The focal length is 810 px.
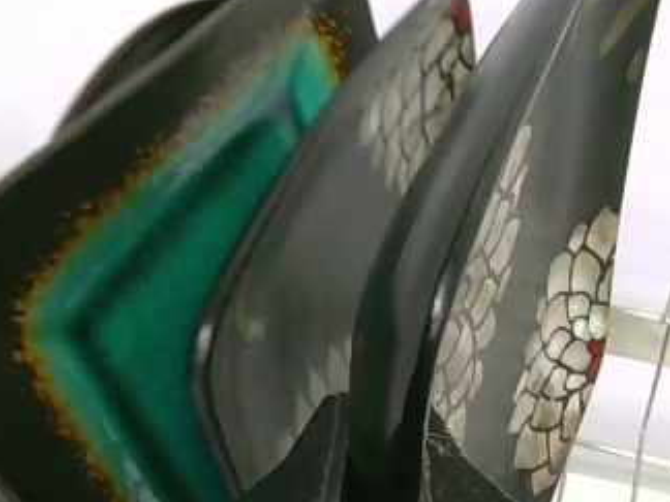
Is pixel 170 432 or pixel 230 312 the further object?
pixel 170 432

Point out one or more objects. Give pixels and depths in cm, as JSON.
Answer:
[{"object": "dark teal-centred square plate", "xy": [168, 310], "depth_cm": 21.1}]

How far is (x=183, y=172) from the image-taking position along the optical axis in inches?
8.32

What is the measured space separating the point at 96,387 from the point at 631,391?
561 millimetres

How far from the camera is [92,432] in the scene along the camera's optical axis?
0.588 feet

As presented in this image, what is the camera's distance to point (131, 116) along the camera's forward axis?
0.181 m

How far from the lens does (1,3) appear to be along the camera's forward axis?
0.402m

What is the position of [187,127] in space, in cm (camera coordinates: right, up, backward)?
(-3.6, 3.0, -20.6)

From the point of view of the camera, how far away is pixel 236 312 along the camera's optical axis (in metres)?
0.156

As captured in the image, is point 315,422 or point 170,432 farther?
point 170,432

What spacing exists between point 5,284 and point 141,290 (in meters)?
0.050

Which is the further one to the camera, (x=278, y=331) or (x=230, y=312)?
(x=278, y=331)

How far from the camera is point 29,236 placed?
15.8 centimetres

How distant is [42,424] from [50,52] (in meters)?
0.321

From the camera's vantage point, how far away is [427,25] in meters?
0.250

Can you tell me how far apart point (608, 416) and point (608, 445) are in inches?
1.42

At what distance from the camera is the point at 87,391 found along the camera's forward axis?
0.181 m

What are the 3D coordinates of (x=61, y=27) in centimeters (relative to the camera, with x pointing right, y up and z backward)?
(-14.2, 11.5, -44.2)
